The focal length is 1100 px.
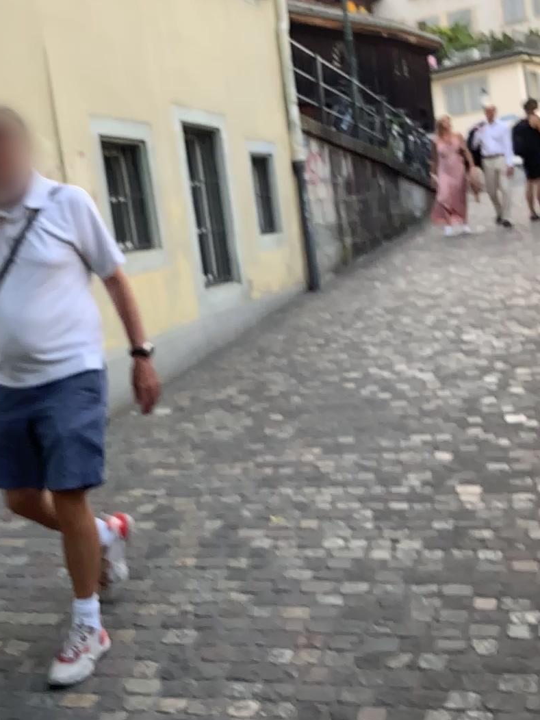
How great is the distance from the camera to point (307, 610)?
3.61 m

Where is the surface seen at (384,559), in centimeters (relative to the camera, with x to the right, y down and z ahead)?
(40, 70, 397)

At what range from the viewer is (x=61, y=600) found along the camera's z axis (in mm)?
3883

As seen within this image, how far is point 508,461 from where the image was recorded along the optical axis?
487 centimetres

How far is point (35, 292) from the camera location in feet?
11.0

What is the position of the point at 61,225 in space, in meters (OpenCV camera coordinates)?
(-0.63, -0.41, 3.30)

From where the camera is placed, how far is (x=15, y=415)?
3.36m

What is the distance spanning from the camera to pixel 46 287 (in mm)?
3347

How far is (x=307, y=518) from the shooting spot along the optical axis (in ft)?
14.7

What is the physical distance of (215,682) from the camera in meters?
3.19

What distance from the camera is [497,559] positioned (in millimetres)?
3852
